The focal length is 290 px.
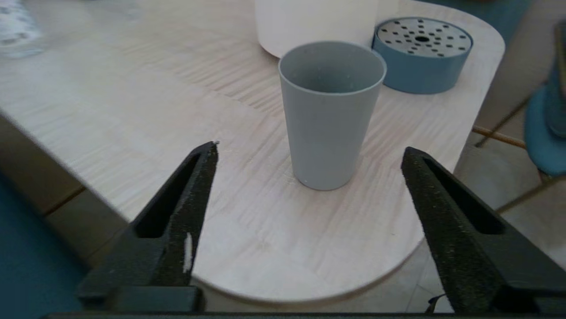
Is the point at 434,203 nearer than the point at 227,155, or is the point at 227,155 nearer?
the point at 434,203

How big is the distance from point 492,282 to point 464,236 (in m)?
0.01

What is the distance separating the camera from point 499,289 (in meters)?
0.06

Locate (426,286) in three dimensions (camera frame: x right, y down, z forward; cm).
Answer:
(45.9, 39.9, 91.0)

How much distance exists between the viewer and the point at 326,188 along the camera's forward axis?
27.3 centimetres

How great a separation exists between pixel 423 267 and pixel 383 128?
80.9 cm

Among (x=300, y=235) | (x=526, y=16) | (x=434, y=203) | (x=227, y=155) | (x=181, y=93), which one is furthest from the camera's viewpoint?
(x=526, y=16)

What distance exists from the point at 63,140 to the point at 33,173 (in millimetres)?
1021

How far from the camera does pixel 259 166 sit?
0.993ft

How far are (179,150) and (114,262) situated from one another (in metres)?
0.27

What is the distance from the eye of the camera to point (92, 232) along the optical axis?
1.08m

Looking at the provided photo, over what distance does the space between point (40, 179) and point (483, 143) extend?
6.287 feet

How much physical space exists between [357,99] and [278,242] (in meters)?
0.13

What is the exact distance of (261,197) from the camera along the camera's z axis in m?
0.27

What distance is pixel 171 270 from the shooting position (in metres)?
0.07

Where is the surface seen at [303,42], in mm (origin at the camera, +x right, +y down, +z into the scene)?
(27, -162, 390)

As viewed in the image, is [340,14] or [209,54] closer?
[340,14]

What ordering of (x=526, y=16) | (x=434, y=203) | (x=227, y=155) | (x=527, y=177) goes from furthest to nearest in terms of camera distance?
(x=527, y=177)
(x=526, y=16)
(x=227, y=155)
(x=434, y=203)

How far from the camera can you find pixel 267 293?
0.695 feet

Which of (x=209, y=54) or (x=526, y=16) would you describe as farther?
(x=526, y=16)

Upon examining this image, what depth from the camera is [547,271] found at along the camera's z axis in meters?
0.06

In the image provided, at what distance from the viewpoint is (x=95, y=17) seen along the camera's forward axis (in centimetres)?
68.9

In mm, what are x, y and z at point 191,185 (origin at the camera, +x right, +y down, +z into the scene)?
(-31, 8, 95)
